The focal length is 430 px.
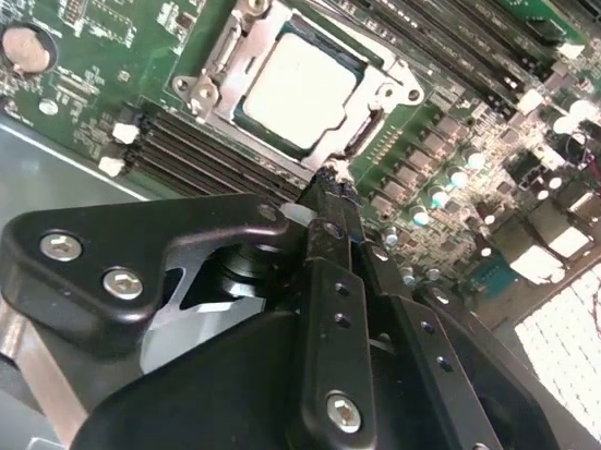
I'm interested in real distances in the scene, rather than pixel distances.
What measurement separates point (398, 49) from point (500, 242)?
0.120 meters

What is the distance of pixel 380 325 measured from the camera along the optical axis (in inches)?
3.89

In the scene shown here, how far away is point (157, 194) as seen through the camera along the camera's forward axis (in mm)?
236

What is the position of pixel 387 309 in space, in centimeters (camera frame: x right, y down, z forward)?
(2.0, 1.9, 9.8)

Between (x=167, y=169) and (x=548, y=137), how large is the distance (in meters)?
0.194

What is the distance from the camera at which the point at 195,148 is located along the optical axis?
22.0 cm

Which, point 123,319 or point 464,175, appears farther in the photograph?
point 464,175

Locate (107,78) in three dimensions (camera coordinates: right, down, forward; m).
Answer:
(-0.092, -0.069, 0.203)

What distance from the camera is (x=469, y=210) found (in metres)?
0.237

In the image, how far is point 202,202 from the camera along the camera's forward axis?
100 millimetres

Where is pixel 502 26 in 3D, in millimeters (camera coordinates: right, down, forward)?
(86, -85, 183)

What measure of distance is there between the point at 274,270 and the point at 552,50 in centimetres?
16.3

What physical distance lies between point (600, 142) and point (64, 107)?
0.854 ft

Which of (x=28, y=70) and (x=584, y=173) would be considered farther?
(x=584, y=173)

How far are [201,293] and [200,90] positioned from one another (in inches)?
5.00

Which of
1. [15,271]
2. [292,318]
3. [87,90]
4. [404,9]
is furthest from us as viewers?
[87,90]

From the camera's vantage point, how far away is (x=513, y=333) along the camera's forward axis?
0.233 meters

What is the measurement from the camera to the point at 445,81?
0.654ft

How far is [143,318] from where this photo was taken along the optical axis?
0.220ft

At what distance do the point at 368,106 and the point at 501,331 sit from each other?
0.145 metres

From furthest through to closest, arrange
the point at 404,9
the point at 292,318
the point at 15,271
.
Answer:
the point at 404,9 → the point at 292,318 → the point at 15,271

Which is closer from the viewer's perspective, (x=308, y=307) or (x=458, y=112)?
(x=308, y=307)

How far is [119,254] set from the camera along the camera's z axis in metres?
0.074
